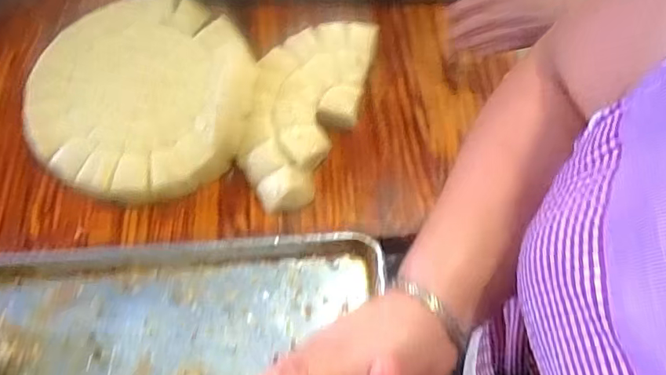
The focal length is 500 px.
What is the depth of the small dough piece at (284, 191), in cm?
64.9
